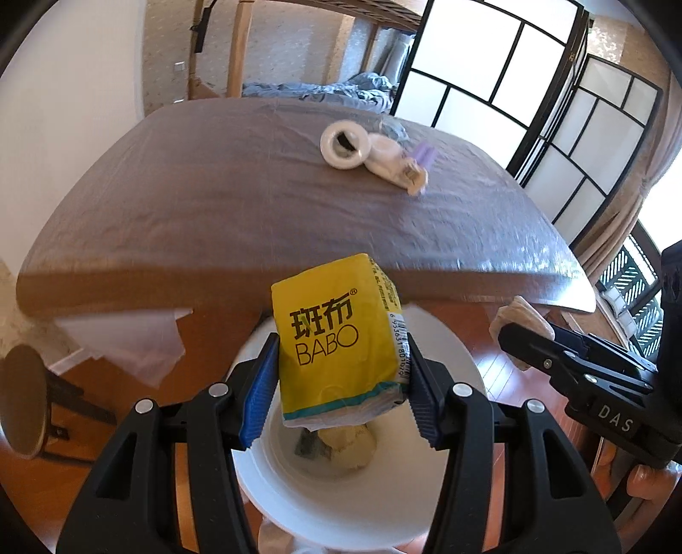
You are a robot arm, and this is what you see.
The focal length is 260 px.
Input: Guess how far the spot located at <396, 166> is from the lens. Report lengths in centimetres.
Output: around 23.0 cm
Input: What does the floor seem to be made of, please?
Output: Reddish-brown wood, it seems.
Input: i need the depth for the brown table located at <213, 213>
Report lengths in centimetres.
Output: around 18.1 cm
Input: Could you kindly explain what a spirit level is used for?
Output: A spirit level is used to check whether a surface is perfectly horizontal or vertical.
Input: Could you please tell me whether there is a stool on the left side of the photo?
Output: Yes, there is a stool on the left side.
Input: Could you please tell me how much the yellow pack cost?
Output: I'm sorry, but the photo doesn't show what the yellow pack cost.
